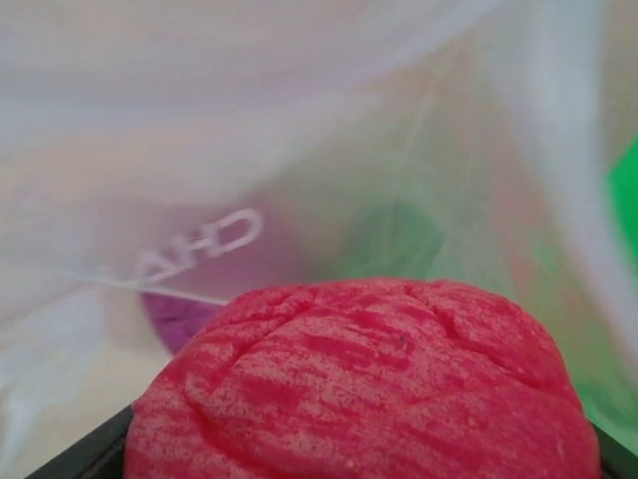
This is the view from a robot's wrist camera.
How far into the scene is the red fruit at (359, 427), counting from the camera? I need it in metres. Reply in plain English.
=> The z-distance from the camera to the red fruit at (359, 427) is 0.07 metres.
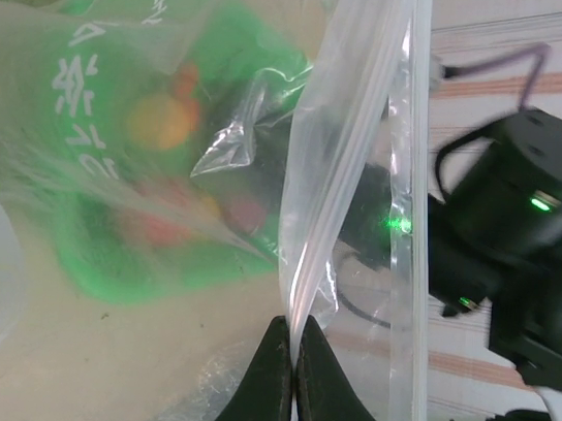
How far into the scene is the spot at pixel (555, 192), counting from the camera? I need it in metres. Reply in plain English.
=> The z-distance from the camera to the spot at pixel (555, 192) is 0.19 metres.
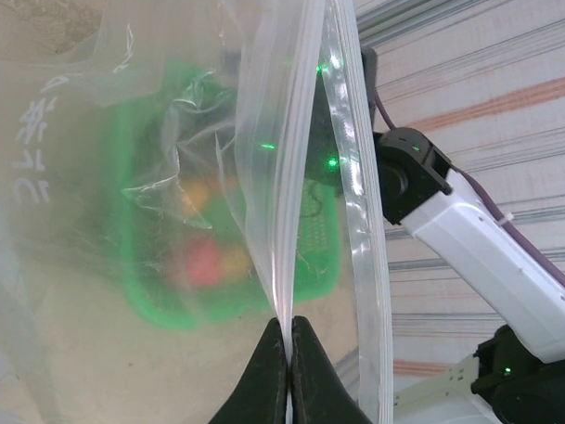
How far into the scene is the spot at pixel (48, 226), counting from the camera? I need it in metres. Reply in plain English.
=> The z-distance from the camera to the spot at pixel (48, 226) is 0.31 metres.
